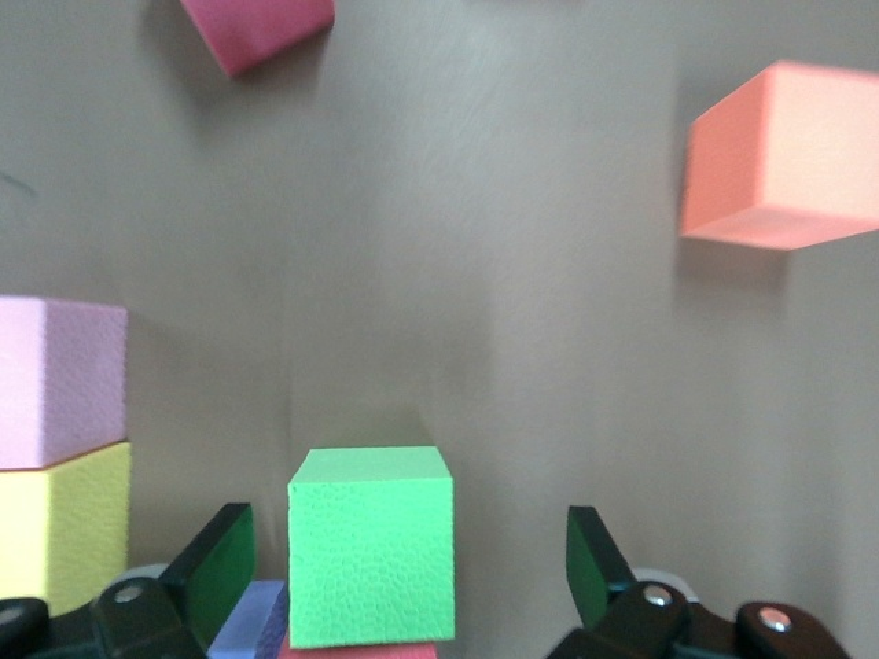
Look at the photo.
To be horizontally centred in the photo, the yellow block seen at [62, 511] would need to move right.
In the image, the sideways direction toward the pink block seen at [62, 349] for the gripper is left.
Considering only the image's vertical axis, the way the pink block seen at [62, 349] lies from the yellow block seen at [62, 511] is up.
